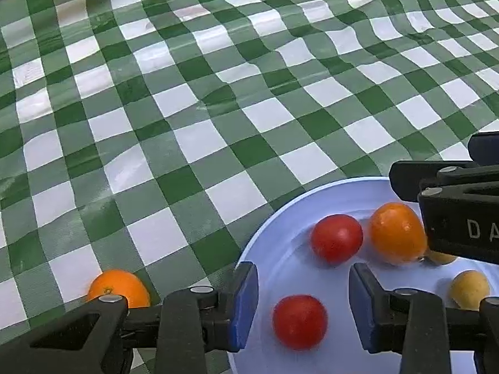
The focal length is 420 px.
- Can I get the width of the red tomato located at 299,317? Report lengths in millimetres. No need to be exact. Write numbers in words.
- Thirty-one millimetres
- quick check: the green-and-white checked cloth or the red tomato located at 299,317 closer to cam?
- The red tomato
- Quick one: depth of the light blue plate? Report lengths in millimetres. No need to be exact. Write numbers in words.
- Two hundred fifty-seven millimetres
